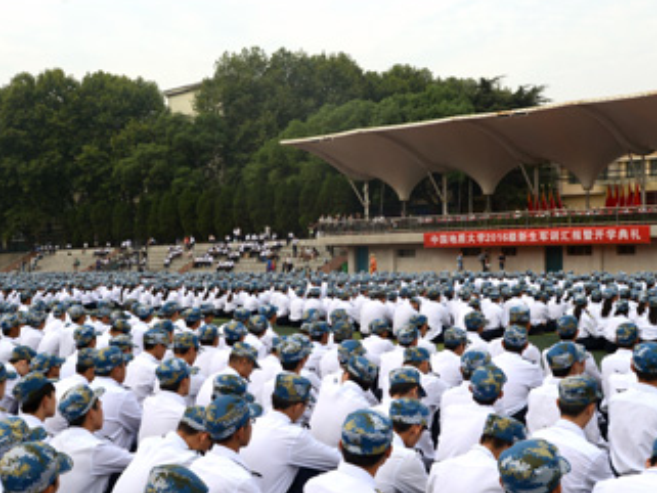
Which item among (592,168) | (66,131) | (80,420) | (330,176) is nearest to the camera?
(80,420)

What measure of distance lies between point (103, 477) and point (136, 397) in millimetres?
2224

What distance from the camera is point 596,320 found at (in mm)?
13887

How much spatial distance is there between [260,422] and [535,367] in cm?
340

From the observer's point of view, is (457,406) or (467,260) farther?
(467,260)

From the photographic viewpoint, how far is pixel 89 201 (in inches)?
2107

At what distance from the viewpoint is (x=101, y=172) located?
166 feet

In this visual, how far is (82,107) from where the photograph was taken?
51.9m

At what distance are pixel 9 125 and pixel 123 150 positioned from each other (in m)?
6.80

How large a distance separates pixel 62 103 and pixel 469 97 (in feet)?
82.8

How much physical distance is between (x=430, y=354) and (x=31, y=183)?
46.3 meters

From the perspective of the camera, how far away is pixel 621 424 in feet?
17.8

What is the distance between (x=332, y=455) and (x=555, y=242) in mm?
27713

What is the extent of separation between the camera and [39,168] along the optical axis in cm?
4956

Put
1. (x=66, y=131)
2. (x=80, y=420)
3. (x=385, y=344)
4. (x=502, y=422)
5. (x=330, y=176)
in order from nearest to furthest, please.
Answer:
(x=502, y=422) < (x=80, y=420) < (x=385, y=344) < (x=330, y=176) < (x=66, y=131)

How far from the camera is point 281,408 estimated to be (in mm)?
4983

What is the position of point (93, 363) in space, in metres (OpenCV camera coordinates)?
(-1.90, 0.94, 6.60)

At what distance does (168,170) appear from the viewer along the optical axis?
1925 inches

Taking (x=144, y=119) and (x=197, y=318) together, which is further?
(x=144, y=119)

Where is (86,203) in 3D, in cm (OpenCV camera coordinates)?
(-1518, -266, 5219)

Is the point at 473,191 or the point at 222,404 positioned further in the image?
the point at 473,191

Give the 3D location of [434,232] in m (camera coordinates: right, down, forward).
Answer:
(4.47, -0.57, 35.05)

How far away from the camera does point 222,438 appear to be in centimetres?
408
